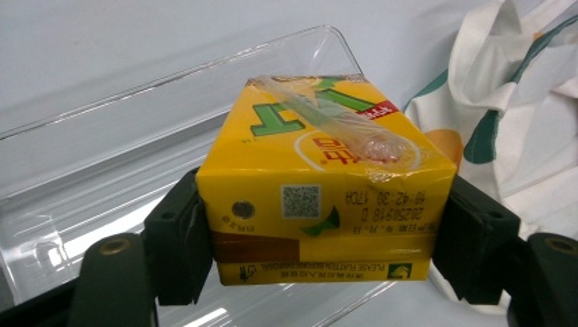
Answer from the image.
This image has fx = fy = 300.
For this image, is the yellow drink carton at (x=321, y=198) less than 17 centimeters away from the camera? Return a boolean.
true
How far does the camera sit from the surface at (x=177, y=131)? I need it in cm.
23.5 centimeters
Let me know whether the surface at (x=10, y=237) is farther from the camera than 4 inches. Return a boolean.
true
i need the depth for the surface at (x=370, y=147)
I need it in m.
0.079 meters
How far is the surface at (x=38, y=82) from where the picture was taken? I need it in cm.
22.2 centimeters
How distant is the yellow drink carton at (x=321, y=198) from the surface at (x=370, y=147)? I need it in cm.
2.0 centimeters
